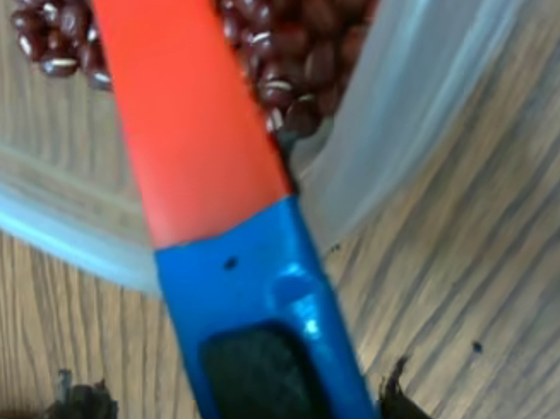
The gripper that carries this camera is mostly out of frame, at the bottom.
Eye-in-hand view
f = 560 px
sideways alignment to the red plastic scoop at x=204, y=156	left 5 mm
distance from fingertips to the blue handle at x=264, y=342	39 mm
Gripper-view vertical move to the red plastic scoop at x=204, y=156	up
